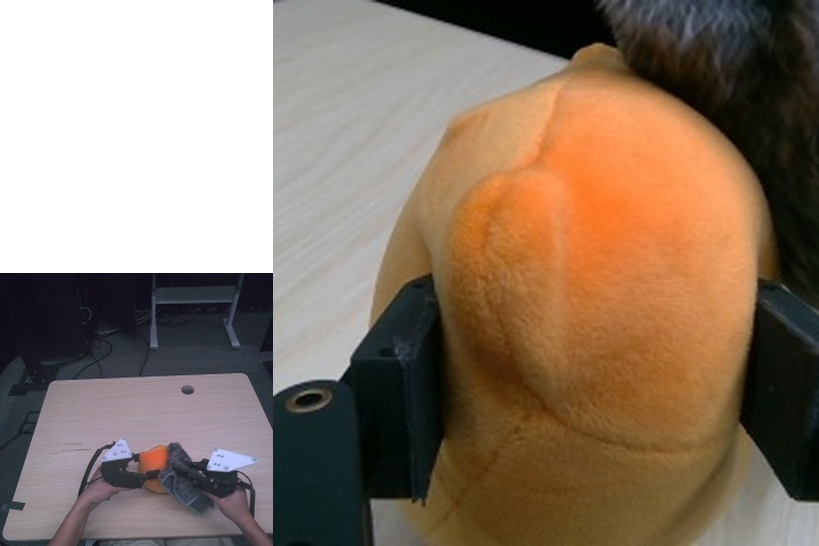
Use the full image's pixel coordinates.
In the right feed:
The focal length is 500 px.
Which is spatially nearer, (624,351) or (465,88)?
(624,351)

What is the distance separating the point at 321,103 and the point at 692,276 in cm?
36.5

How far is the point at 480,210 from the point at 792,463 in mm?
63

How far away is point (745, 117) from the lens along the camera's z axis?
0.305 ft

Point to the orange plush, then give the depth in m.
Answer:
(596, 228), 0.077 m

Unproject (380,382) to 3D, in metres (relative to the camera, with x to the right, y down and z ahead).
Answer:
(-0.024, 0.016, 0.070)

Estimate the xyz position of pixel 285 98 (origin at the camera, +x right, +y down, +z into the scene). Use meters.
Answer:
(-0.192, -0.129, 0.361)

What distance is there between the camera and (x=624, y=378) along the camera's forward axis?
77 mm

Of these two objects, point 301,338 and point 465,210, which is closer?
point 465,210

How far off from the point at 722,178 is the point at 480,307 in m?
0.046

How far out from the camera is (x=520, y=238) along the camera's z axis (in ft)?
0.247

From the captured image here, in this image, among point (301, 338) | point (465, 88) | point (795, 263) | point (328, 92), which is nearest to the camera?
point (795, 263)

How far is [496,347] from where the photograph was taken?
77mm

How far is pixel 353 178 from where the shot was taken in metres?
0.302

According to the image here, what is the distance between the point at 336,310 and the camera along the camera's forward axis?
22.8 cm

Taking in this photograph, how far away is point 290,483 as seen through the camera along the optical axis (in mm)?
52

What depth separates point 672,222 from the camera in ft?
0.256

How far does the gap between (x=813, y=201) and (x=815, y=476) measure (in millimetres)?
63
